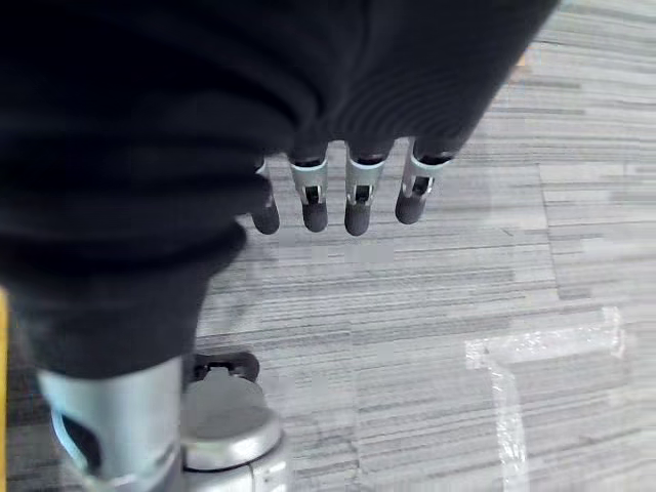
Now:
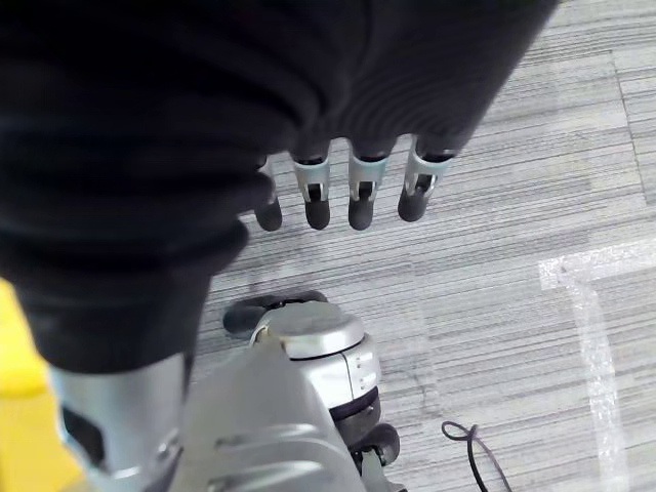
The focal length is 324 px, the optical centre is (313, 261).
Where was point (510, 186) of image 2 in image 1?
[445, 268]
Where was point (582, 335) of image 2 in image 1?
[500, 416]
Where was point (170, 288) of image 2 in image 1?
on the gripper
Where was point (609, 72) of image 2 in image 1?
[534, 181]
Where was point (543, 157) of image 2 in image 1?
[475, 246]
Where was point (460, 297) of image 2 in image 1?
[393, 370]
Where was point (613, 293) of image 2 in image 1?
[528, 377]
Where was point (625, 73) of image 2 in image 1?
[548, 184]
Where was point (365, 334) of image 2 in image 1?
[282, 432]
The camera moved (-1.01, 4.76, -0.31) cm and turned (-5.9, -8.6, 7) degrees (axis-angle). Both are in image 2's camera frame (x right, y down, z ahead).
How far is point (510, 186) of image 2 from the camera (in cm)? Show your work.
In image 1: (445, 268)
Lens distortion: small
Without the rotation = (445, 268) rotated by (5.9, 8.6, -7) degrees = (505, 213)
Parallax in y = 213 − 186 = 27 px
Pixels from centre = 213 − 261 = -48 px
Depth = (focal length × move down − pixels from centre × move ahead) / parallax = (324 × 4.76 − (-48) × (-0.31)) / 27 = (1542.24 − 14.88) / 27 = 1527.36 / 27 = 56.6 cm
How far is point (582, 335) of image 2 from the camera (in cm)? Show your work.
In image 1: (500, 416)
Lens distortion: small
Without the rotation = (500, 416) rotated by (5.9, 8.6, -7) degrees = (579, 363)
Parallax in y = 363 − 335 = 28 px
Pixels from centre = 363 − 261 = 102 px
Depth = (focal length × move down − pixels from centre × move ahead) / parallax = (324 × 4.76 − 102 × (-0.31)) / 28 = (1542.24 − (-31.62)) / 28 = 1573.86 / 28 = 56.2 cm
